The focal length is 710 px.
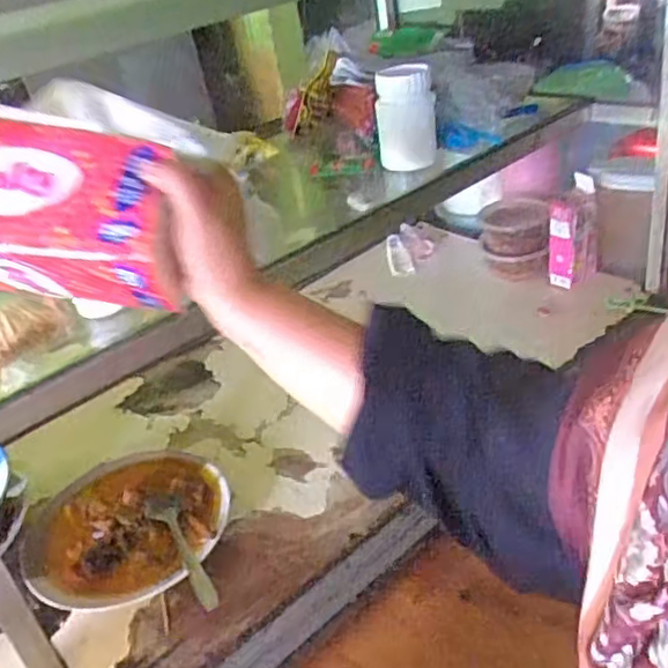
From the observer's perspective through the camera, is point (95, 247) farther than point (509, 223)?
No

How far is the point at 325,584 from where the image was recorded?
655 millimetres

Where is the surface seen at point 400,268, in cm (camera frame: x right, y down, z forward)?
(10.7, -10.5, 113.5)

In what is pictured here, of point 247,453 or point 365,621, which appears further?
point 247,453

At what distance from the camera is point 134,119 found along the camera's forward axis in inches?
17.56

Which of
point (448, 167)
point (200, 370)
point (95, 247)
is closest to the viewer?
point (95, 247)

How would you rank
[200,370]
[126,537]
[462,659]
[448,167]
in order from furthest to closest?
[200,370] > [448,167] > [126,537] > [462,659]

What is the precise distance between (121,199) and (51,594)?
1.309ft

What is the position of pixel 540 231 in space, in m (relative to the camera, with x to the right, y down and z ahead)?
(0.293, -0.145, 1.004)

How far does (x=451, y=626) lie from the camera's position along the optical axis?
632 millimetres

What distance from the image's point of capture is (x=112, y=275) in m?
0.433

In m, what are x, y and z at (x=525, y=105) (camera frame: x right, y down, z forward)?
(0.239, -0.285, 0.883)

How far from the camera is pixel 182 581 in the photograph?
64.4cm

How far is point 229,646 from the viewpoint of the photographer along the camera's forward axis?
2.000ft

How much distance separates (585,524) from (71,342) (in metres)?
0.445

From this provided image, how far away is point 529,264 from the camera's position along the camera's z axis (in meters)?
1.014

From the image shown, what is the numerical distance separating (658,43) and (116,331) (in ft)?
3.553

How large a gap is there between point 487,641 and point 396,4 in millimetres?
855

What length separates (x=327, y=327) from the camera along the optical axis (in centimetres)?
45.2

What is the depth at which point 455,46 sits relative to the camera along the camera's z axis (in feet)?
3.101

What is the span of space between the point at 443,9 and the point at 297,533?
76.3 cm

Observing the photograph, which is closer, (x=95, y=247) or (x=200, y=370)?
(x=95, y=247)

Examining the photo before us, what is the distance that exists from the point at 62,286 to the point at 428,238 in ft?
2.663
